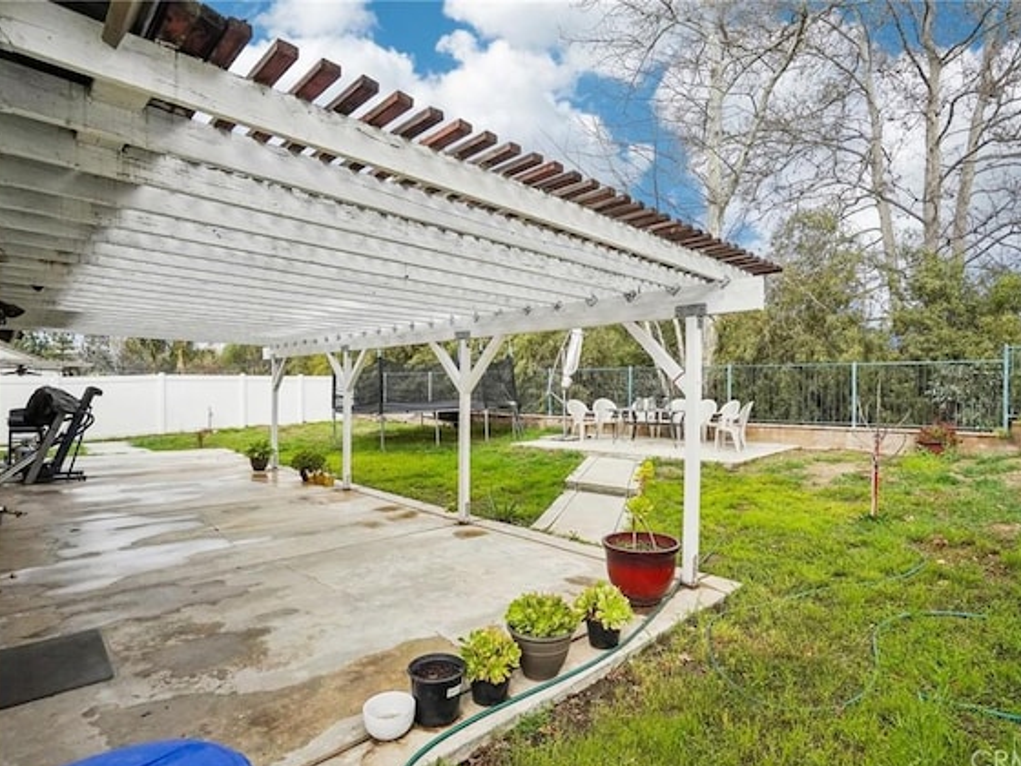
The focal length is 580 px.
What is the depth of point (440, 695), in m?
2.570
